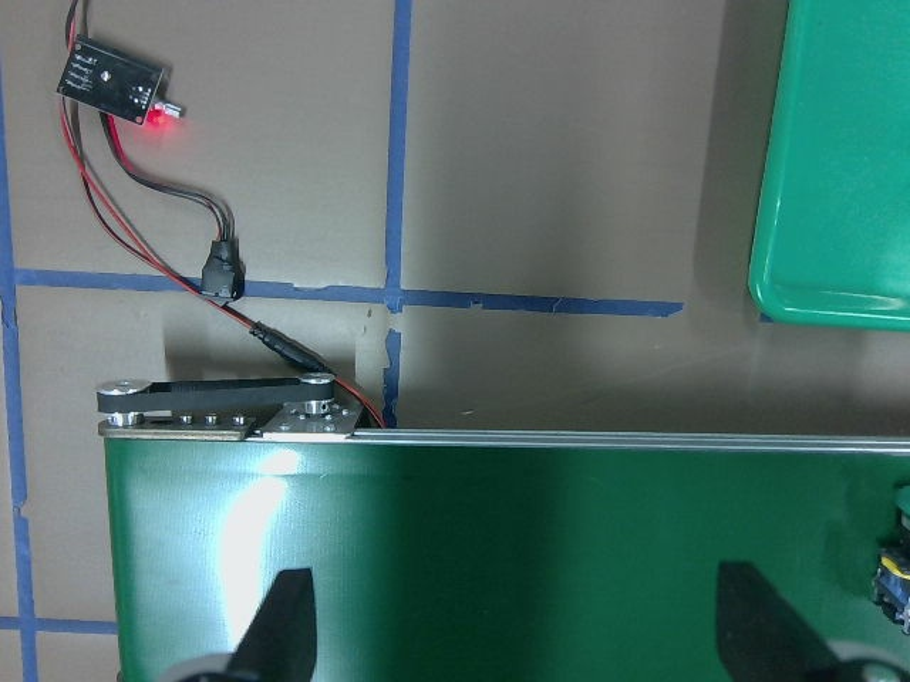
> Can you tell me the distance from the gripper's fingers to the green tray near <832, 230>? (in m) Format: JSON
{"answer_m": 0.365}
